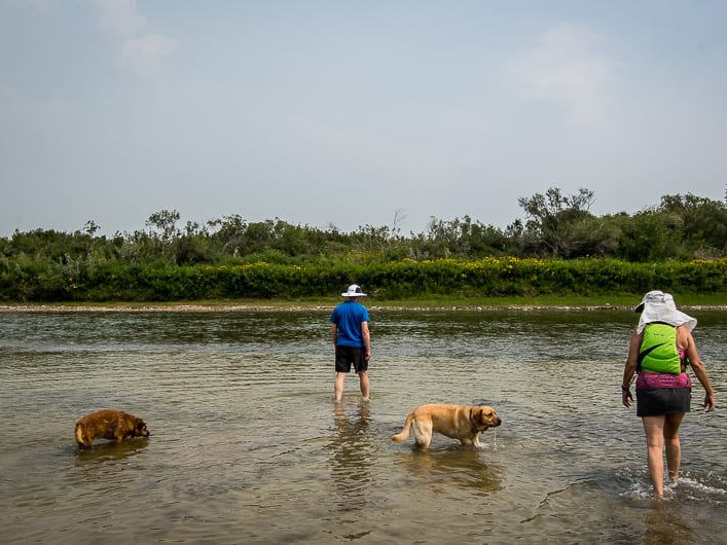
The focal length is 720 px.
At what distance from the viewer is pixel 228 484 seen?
8.20m

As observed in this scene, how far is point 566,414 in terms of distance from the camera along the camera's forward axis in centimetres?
1186

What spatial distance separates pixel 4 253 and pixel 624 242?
5173cm

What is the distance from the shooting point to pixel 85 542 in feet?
21.5

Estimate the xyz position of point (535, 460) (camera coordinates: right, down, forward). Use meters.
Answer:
(2.20, 2.41, 9.15)

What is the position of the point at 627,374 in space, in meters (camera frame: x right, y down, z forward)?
(2.86, 1.11, 7.67)

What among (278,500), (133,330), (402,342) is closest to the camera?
(278,500)

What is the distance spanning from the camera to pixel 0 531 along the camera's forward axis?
269 inches

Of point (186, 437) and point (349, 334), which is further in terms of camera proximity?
point (349, 334)

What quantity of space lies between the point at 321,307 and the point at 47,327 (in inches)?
613

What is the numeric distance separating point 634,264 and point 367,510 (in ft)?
143

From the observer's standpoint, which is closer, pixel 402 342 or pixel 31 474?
pixel 31 474

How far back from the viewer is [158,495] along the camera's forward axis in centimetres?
789

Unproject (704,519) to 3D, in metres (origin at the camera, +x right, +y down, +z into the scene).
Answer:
(3.35, 2.43, 6.94)

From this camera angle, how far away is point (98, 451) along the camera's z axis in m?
9.80

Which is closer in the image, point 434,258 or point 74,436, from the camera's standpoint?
point 74,436

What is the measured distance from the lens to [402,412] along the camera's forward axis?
12.2m

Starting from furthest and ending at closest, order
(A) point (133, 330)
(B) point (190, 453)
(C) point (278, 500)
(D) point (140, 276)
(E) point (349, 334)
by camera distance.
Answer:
(D) point (140, 276) → (A) point (133, 330) → (E) point (349, 334) → (B) point (190, 453) → (C) point (278, 500)

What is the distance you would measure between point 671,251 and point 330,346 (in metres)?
41.6

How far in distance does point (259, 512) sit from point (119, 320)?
30358 mm

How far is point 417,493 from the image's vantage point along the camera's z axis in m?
7.89

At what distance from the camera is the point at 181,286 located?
157ft

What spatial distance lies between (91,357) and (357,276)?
27673 millimetres
